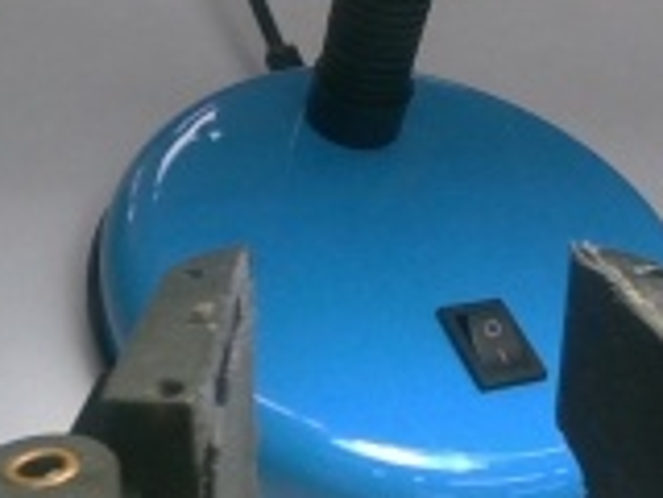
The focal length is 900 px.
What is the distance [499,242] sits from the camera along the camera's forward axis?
0.672 feet

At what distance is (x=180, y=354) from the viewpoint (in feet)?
0.27

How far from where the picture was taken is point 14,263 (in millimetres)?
210

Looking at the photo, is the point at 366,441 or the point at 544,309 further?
the point at 544,309

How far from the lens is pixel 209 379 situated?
0.08m

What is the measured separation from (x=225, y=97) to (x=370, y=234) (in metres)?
0.06

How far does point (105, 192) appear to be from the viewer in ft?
0.76

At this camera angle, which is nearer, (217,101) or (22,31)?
(217,101)

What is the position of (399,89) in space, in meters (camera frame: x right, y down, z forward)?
(0.016, -0.038, 0.217)

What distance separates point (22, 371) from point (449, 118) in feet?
0.40

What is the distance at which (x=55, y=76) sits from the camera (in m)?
0.26

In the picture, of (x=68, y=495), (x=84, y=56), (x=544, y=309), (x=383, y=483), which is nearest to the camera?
(x=68, y=495)

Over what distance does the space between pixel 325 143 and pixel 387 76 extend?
0.02 metres

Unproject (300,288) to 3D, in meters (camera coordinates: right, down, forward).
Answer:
(-0.006, 0.008, 0.185)

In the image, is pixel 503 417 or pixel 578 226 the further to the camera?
pixel 578 226

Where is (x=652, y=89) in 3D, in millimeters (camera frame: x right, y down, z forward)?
(111, -55, 316)

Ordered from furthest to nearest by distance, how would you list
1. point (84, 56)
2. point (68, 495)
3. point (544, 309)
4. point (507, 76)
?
point (507, 76)
point (84, 56)
point (544, 309)
point (68, 495)

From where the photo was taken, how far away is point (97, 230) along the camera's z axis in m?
0.22

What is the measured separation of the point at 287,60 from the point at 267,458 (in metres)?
0.14

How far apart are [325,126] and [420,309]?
0.190 ft

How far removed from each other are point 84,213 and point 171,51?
7.8 centimetres

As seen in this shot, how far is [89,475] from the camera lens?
0.227 ft

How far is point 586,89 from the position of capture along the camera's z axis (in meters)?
0.31
